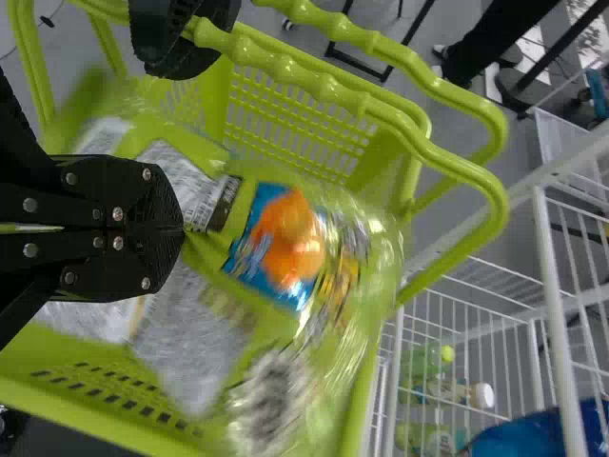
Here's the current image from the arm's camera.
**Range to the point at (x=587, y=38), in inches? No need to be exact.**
Somewhere near 112 in.

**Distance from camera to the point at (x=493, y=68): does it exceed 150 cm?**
yes

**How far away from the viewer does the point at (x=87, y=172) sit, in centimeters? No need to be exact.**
Depth: 12 cm.

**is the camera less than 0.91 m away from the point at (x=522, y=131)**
no

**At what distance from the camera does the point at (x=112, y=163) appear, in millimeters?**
About 128 mm from the camera.

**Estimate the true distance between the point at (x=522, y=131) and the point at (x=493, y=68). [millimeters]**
502 mm or so.

